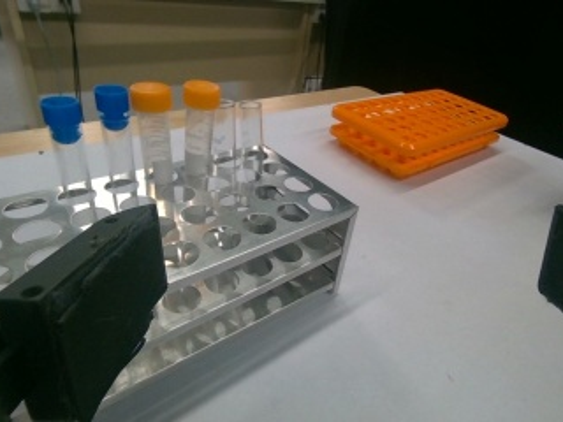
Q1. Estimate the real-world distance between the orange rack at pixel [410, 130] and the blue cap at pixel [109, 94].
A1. 332 mm

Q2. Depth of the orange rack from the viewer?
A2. 437 mm

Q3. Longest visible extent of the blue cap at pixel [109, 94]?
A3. 21 mm

